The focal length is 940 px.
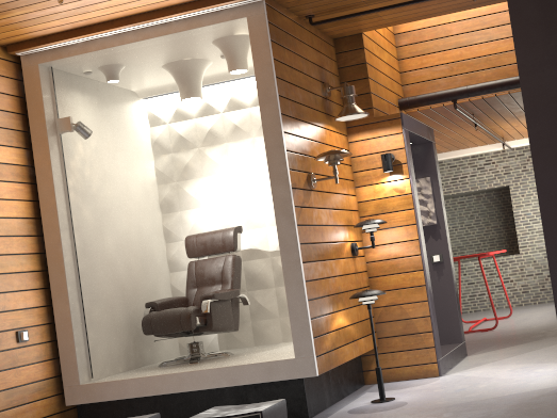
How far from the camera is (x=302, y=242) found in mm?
6751

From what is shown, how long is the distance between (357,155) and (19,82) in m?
2.84

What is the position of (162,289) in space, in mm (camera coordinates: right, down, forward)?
(-1042, 729, 8673)

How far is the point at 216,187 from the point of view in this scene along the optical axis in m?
8.69

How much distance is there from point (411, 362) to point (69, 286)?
2926 millimetres

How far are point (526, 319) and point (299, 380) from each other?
662 centimetres

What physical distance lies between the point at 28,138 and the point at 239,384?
251 centimetres

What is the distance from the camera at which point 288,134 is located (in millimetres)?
6819

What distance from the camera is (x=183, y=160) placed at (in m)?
8.81

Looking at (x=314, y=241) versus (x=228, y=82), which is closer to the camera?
(x=314, y=241)

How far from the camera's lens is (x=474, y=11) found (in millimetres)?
9357

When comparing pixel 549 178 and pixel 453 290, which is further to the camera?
pixel 453 290

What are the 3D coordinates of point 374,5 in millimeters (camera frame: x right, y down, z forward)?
(762, -1610, 7466)

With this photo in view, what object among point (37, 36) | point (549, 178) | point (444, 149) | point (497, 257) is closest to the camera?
point (549, 178)

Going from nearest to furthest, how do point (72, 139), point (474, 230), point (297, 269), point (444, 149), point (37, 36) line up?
point (297, 269)
point (37, 36)
point (72, 139)
point (444, 149)
point (474, 230)

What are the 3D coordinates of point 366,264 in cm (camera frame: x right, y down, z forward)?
(78, 49, 825)

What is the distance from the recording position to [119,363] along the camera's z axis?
25.6 feet

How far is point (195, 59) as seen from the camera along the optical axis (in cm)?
786

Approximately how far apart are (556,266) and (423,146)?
11.2 ft

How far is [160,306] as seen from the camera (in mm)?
7993

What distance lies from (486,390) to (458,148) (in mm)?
7117

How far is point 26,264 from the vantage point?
716cm

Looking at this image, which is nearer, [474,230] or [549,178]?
[549,178]
